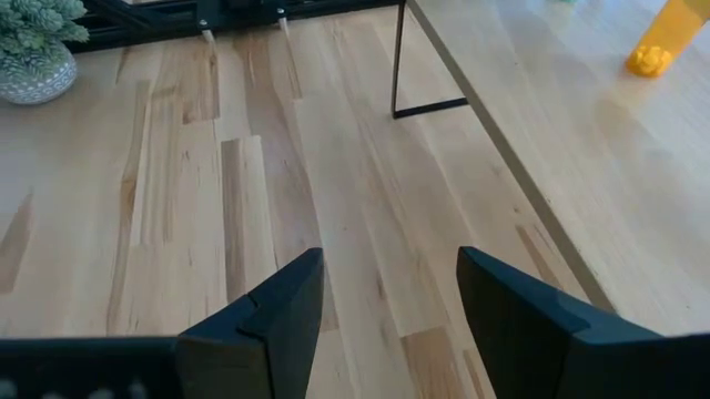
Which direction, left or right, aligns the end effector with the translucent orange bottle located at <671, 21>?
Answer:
Right.
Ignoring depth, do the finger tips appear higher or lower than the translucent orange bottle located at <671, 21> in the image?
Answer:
In the image, the finger tips appear lower than the translucent orange bottle located at <671, 21>.
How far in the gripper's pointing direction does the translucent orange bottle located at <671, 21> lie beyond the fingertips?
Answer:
The translucent orange bottle located at <671, 21> is 13.5 centimeters ahead.
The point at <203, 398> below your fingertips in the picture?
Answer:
Yes.
